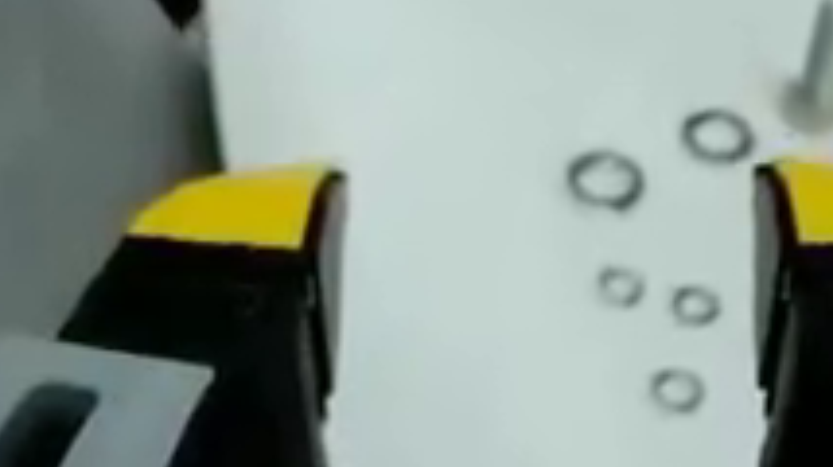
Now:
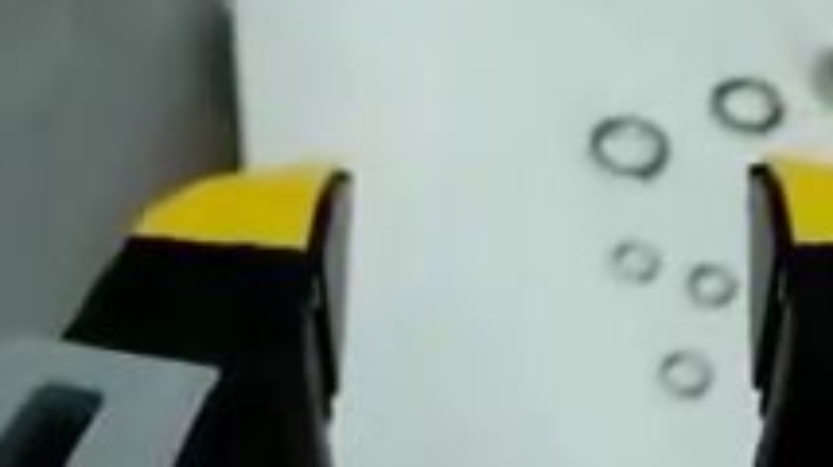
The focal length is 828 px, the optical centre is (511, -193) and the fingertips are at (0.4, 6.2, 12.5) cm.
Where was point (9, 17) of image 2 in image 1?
out of view
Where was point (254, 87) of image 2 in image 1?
[234, 130]
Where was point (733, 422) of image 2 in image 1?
[728, 429]
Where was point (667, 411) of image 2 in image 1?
[657, 427]
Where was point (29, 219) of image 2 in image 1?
[15, 264]
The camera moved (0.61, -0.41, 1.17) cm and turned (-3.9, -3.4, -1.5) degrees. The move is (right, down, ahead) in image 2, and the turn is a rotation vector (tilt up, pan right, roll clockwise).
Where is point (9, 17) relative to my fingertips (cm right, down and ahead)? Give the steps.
In image 1: out of view, so can't triangulate
Estimated depth ≈ 26.8 cm
Right of the camera ≈ -19.2 cm
Down from the camera ≈ 8.1 cm
From the fingertips = (right, down, depth) - fingertips = (-19.2, 8.1, 26.8) - (0.4, 6.2, 12.5) = (-19.6, 1.9, 14.3) cm
If I closed now, would that point be between the fingertips? no
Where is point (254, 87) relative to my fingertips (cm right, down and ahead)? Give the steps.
In image 1: (234, 130)
Lens distortion: too large to triangulate
Estimated depth ≈ 34.2 cm
Right of the camera ≈ -11.4 cm
Down from the camera ≈ 12.5 cm
From the fingertips = (right, down, depth) - fingertips = (-11.4, 12.5, 34.2) - (0.4, 6.2, 12.5) = (-11.8, 6.3, 21.7) cm
If I closed now, would that point be between the fingertips? no
